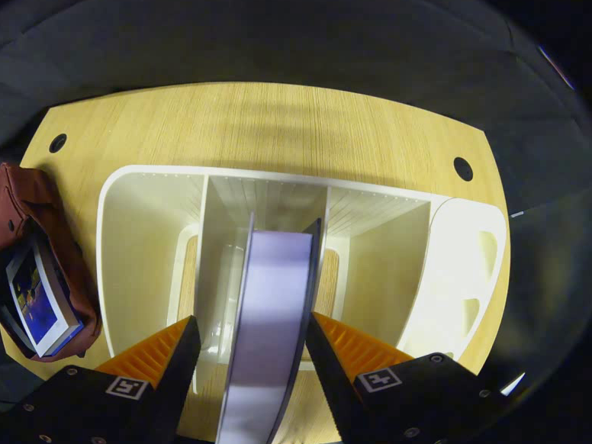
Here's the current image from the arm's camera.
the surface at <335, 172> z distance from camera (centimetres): 39.3
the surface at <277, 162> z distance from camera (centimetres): 38.5
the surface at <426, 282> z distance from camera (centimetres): 16.9
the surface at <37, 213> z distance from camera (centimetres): 22.3
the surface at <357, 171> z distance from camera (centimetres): 39.8
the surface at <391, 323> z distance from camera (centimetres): 19.1
